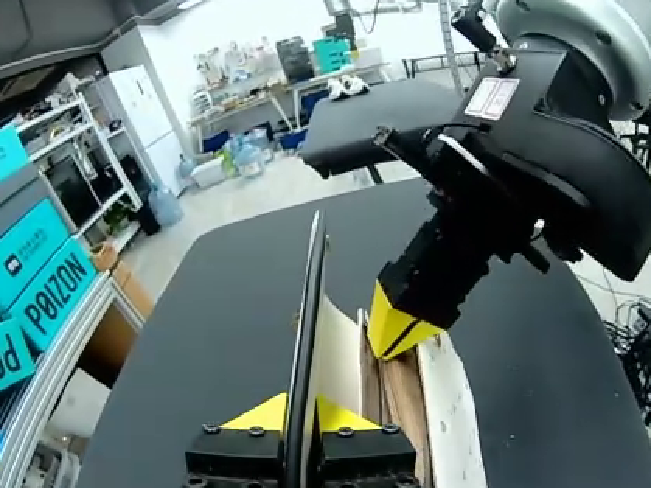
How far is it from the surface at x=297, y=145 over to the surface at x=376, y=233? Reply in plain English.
12.5 ft or so.
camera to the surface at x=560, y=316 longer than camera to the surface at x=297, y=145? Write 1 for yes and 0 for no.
0
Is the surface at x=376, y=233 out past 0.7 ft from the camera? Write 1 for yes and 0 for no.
1
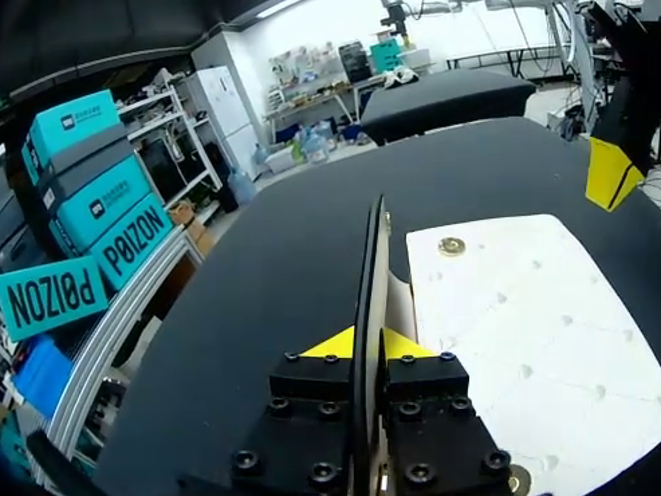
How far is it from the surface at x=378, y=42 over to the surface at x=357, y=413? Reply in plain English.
16.6 ft or so.
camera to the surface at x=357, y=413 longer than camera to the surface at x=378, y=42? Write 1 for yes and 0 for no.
0
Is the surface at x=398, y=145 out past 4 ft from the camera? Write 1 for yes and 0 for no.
0
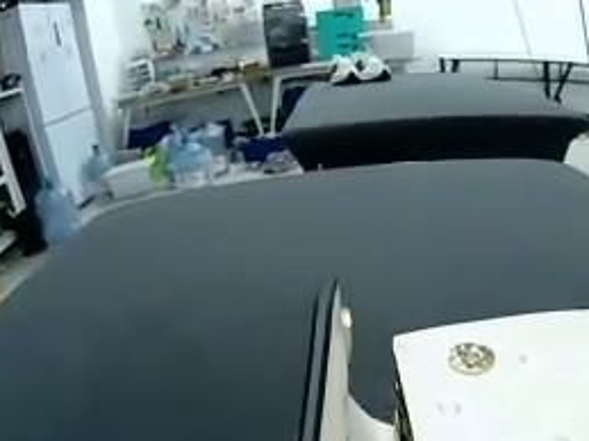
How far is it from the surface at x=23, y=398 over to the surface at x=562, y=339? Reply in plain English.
1.1 ft or so.
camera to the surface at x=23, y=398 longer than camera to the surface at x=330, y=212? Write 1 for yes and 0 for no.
0
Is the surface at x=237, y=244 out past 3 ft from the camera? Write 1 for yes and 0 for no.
0
